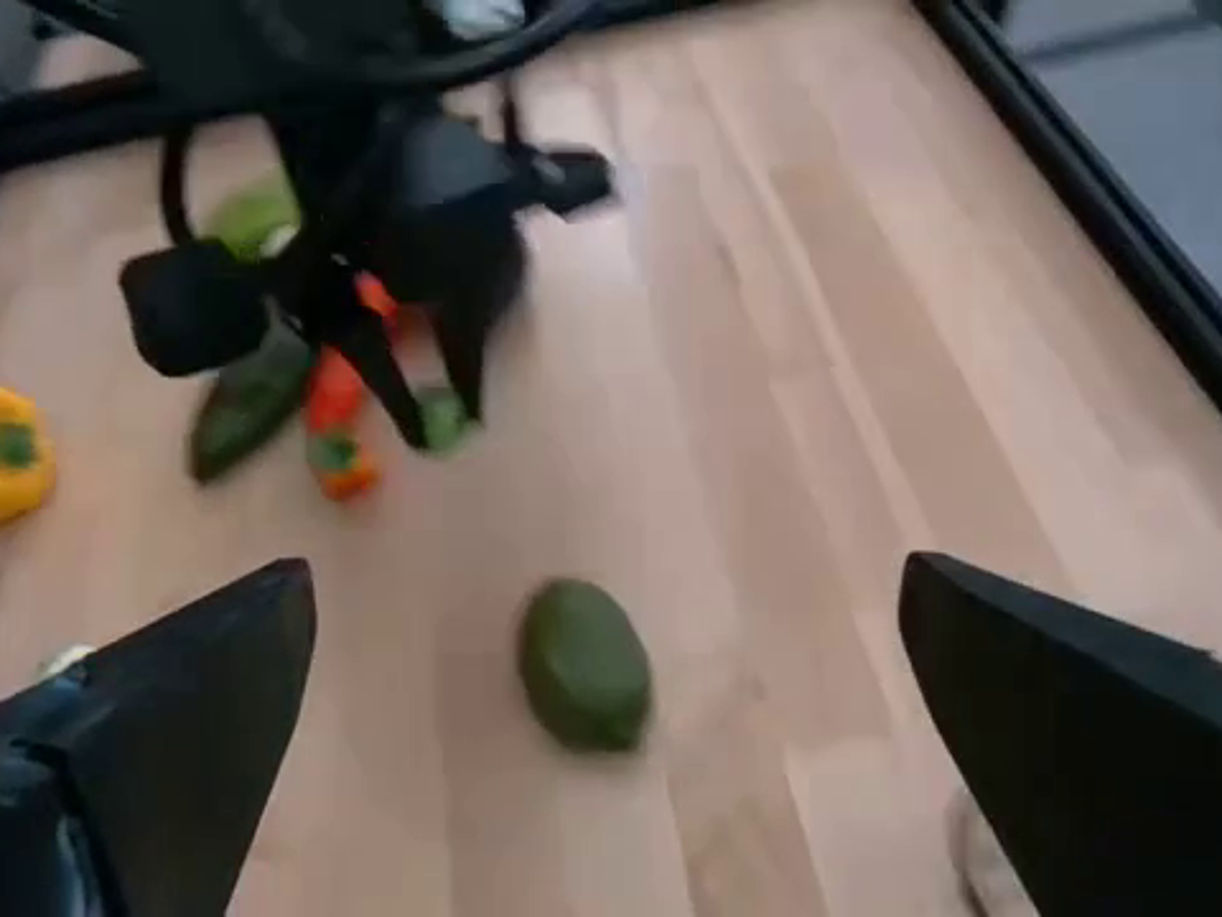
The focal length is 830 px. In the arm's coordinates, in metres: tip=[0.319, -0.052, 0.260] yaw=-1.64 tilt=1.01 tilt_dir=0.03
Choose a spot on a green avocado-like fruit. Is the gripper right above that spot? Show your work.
Green avocado-like fruit: pixel (584, 658)
Where the gripper would land: (654, 910)
Gap right in the picture ≈ -0.019 m
Gap up in the picture ≈ 0.082 m
Picture right, in the arm's axes = (cos(yaw), sin(yaw)) = (cos(-1.64), sin(-1.64)) = (-0.069, -0.998)
Picture up, in the arm's axes = (-sin(yaw), cos(yaw)) = (0.998, -0.069)
Move = gap right · picture right + gap up · picture up = -0.019 · (-0.069, -0.998) + 0.082 · (0.998, -0.069) = (0.083, 0.013) m
Target = tip + move = (0.319, -0.052) + (0.083, 0.013) = (0.402, -0.039) m
Length of the move = √(0.083² + 0.013²) = 0.084 m
Lined up (within 0.02 m)? 0.084 ≥ 0.02, so no
